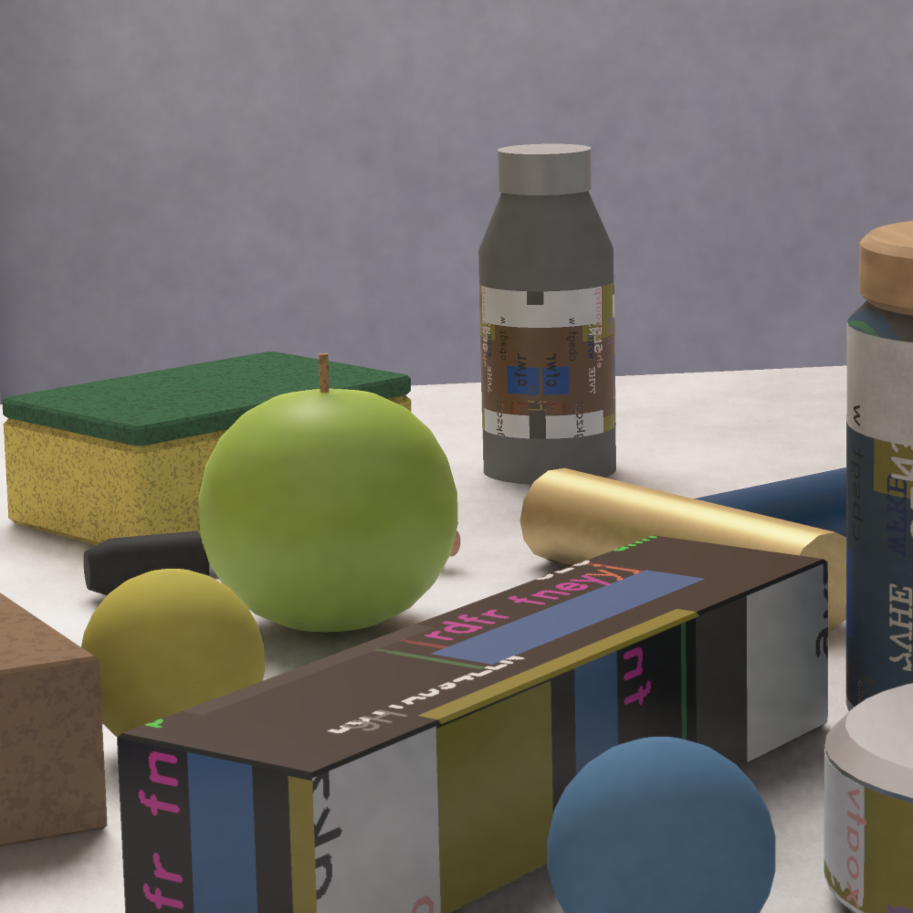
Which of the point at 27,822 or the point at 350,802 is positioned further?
the point at 27,822

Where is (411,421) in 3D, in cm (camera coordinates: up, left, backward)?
(0.9, 1.2, -81.1)

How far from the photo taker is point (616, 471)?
1.009 meters

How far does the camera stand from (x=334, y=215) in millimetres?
2200

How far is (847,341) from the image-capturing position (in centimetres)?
70.4

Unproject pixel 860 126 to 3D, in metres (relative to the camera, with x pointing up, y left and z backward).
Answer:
(0.238, -0.292, -2.234)

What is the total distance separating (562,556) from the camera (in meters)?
0.875

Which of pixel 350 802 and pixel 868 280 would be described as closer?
pixel 350 802

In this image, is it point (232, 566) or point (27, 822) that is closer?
point (27, 822)

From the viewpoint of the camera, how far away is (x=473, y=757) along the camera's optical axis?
24.02 inches

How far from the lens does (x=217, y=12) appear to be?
7.090 ft

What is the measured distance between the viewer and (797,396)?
1127 mm

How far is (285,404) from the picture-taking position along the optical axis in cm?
80.7

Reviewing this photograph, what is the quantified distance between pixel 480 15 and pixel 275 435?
1422mm

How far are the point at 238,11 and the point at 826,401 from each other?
112.2 cm

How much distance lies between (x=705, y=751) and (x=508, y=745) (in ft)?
0.192

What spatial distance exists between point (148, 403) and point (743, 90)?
4.405ft

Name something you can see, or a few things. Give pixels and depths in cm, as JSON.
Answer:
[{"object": "bottle", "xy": [547, 320], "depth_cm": 98.0}]
